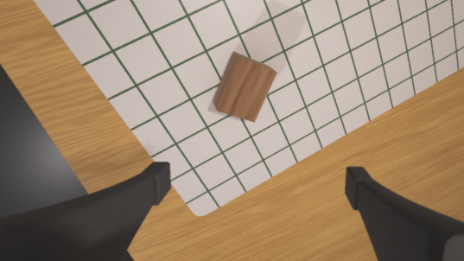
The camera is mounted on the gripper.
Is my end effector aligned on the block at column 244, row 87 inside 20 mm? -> Nope
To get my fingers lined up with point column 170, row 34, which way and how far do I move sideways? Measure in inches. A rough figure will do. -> 5 in to the left to line up with point column 170, row 34.
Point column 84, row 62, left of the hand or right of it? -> Left.
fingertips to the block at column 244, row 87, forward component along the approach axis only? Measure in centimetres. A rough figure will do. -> Roughly 28 cm ahead of the tips.
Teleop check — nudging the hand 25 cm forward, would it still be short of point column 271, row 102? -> Yep
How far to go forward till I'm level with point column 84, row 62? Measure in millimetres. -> About 248 mm.
